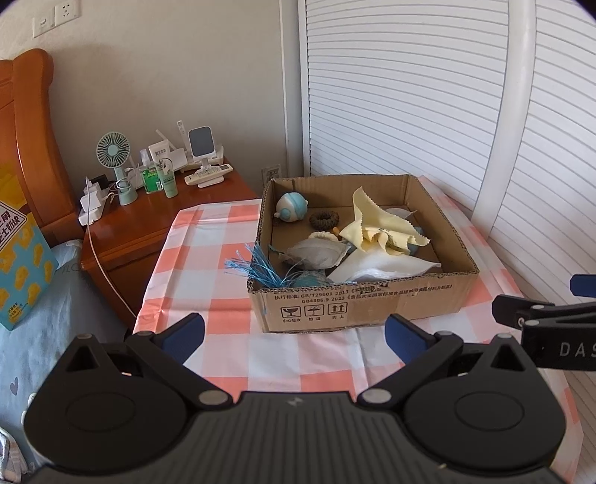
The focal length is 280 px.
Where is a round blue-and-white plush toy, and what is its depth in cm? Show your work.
Pixel: (291, 207)
Edge pixels: (275, 207), (307, 207)
Size in the image = 307 - 275 = 32 px
Actual size: about 5.0 cm
Distance = focal length * actual size / size in the image = 280 * 5.0 / 32 = 43.8 cm
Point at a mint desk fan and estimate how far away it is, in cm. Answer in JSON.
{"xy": [114, 156], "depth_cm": 61.2}
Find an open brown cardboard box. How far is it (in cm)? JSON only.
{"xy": [358, 305], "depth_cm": 28.2}
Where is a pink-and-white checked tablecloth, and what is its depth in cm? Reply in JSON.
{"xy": [209, 238], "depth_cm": 45.5}
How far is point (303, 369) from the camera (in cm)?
28.2
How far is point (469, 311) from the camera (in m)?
0.311
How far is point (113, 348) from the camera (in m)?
0.079
